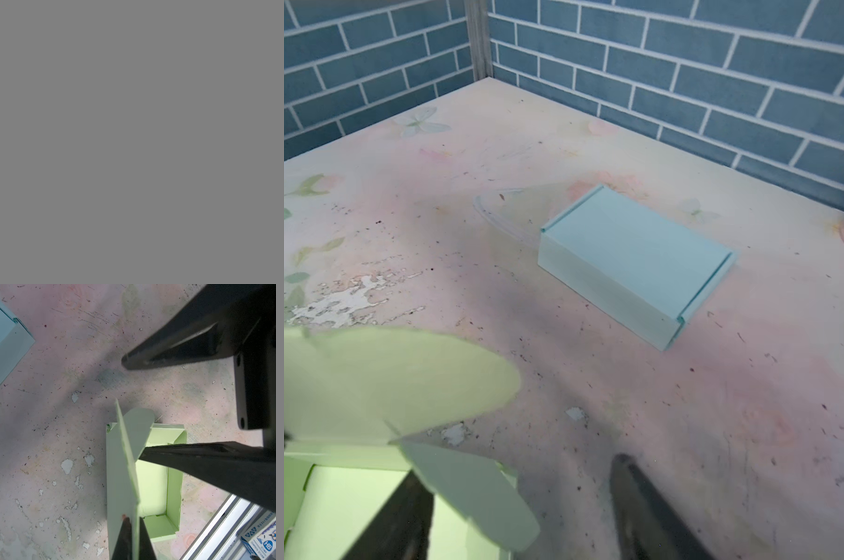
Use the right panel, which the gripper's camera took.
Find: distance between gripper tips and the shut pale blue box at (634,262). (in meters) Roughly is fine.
around 0.23 meters
